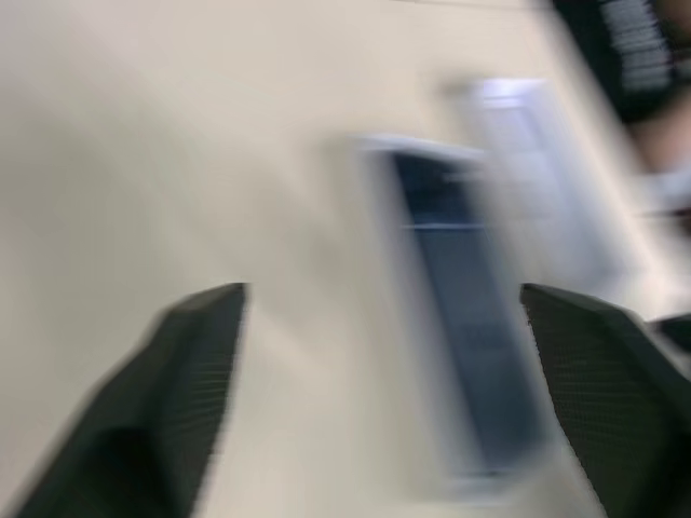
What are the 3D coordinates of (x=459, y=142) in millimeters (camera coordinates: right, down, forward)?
(75, -78, 277)

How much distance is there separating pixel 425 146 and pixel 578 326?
0.190 metres

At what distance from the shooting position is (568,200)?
14.14 inches

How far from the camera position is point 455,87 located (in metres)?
0.299

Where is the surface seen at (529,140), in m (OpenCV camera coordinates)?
(0.152, -0.099, 0.347)

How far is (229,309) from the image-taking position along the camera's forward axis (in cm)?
9.0

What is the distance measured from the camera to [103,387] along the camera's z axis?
2.47 inches

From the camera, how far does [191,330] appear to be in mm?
72

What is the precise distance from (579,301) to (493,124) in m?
0.269

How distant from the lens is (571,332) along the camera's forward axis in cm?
8.0

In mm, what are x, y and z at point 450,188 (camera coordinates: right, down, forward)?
(63, -43, 251)

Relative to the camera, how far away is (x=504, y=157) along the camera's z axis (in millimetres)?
312

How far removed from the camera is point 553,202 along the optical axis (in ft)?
1.117

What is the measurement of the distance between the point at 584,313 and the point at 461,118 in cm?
24.2

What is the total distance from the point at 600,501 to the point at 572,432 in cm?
1.2

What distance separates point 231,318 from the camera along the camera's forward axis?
92mm
